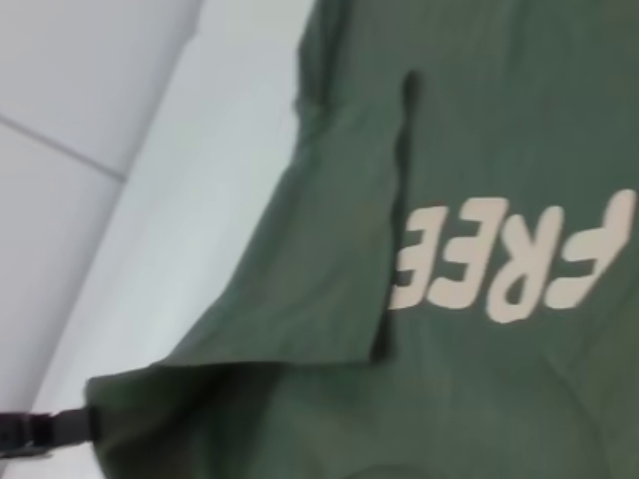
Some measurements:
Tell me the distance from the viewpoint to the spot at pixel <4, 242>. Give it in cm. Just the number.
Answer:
94.9
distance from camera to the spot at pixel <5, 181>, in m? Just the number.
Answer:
0.952
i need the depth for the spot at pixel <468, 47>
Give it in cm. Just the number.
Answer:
52.4
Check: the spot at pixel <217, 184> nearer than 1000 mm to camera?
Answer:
yes
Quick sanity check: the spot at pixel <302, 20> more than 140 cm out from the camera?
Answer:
no
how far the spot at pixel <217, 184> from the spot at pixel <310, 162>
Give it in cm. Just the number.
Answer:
15.6
